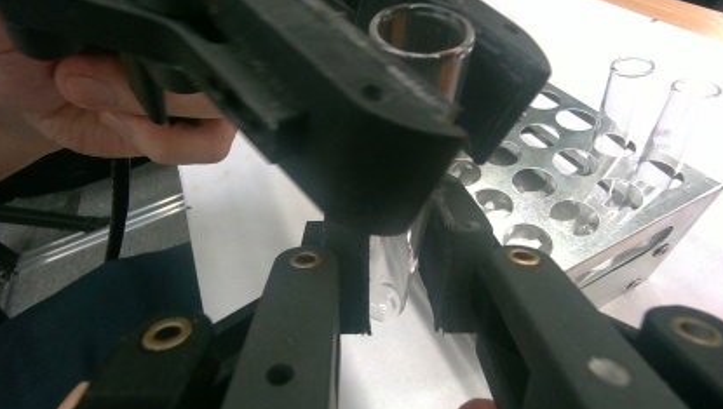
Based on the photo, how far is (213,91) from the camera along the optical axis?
0.061 metres

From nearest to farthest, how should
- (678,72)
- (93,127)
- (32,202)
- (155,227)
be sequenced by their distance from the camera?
(93,127), (678,72), (155,227), (32,202)

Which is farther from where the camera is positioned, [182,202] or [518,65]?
[182,202]

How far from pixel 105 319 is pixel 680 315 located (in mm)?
347

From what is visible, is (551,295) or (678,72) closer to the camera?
(551,295)

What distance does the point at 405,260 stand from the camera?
0.096m

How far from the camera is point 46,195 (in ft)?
4.401

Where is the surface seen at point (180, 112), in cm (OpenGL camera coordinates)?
(-5.9, 3.0, -12.4)

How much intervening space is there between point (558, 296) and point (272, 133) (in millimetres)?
53

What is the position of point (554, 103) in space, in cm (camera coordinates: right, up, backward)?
(10.4, 5.4, -20.1)

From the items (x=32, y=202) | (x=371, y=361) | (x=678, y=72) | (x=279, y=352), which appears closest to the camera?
(x=279, y=352)

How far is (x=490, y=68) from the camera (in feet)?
0.232

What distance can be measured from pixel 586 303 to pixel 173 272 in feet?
1.105

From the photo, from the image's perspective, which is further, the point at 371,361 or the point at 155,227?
the point at 155,227

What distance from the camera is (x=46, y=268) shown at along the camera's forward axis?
1.141 m

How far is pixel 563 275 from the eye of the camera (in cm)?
6.9

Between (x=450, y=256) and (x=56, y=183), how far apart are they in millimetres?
1588

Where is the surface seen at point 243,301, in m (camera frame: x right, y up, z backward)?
(-0.073, -0.060, -0.232)

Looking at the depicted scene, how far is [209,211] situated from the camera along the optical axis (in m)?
0.290

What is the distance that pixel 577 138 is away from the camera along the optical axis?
0.598 feet

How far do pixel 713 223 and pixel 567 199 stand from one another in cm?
14.0

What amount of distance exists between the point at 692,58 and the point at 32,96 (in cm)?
46.9

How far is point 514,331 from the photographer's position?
62mm
